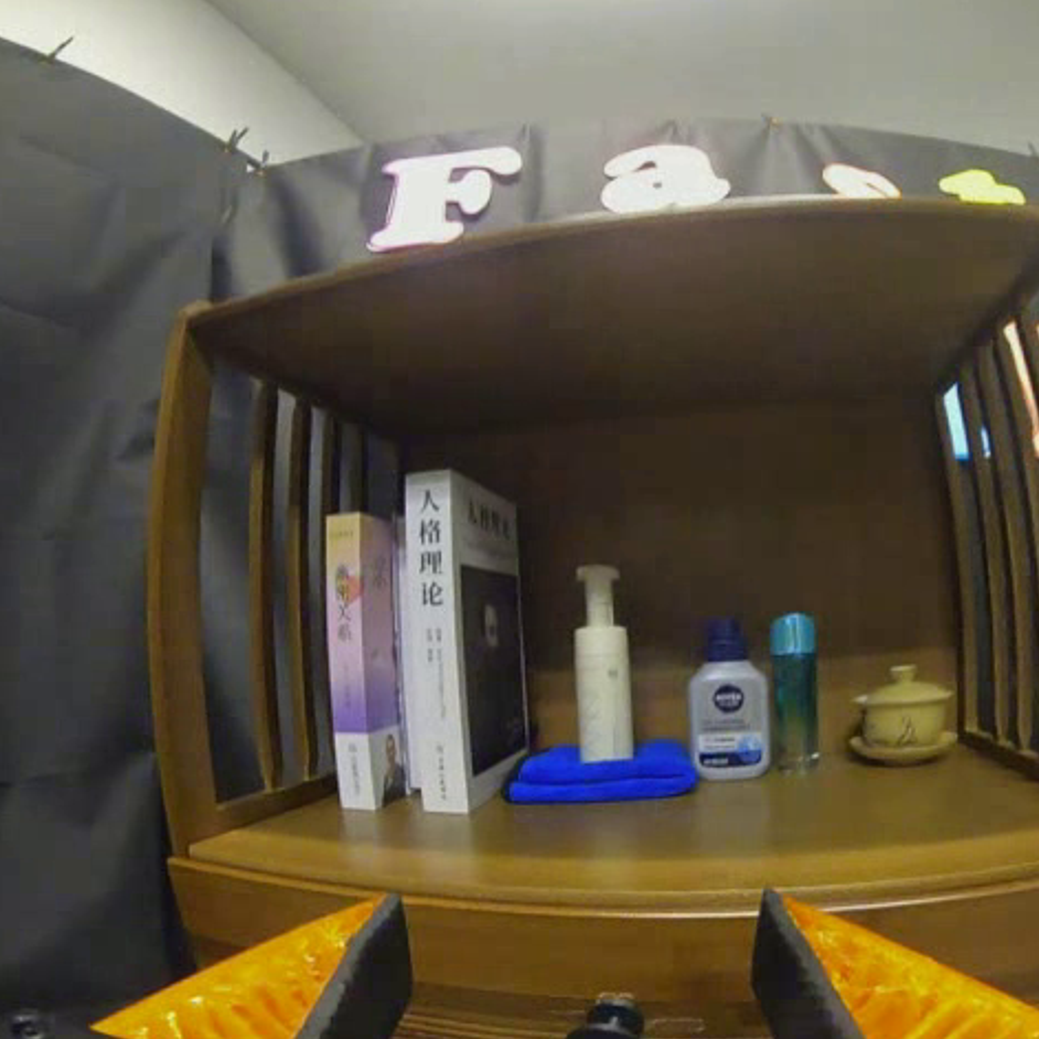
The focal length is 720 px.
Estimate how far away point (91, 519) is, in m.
0.813
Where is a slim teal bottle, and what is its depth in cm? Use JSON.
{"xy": [795, 640], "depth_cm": 54.9}
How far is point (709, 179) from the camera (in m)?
1.244
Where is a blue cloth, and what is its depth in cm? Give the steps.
Pixel: (559, 777)
Edges: (511, 778), (692, 766)
Apparent size = √((692 - 511)² + (778 - 766)²) = 181 px
Physical size ≈ 13.0 cm
Depth = focal length · physical size / apparent size = 720 · 13.0 / 181 = 51.7 cm
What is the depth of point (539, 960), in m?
0.313
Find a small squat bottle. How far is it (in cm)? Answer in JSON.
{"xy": [726, 695], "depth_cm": 54.2}
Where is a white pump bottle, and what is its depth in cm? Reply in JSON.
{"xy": [598, 640], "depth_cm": 56.8}
